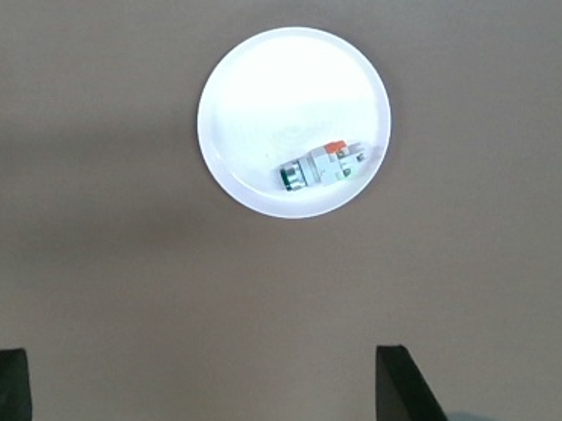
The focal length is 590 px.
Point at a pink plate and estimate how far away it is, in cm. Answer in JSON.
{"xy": [277, 96], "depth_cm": 56.8}
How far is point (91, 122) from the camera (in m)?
0.585
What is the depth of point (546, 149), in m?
0.575
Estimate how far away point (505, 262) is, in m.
0.596
